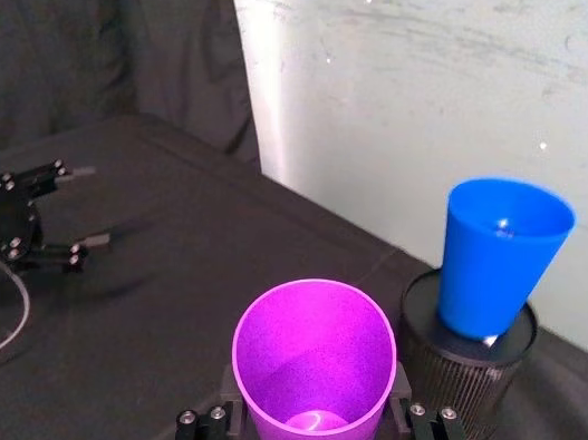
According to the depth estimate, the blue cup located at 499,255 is 22.2 centimeters from the camera.
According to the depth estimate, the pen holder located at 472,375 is 25.9 centimeters from the camera.
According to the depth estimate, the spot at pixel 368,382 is 16.7 centimeters from the camera.
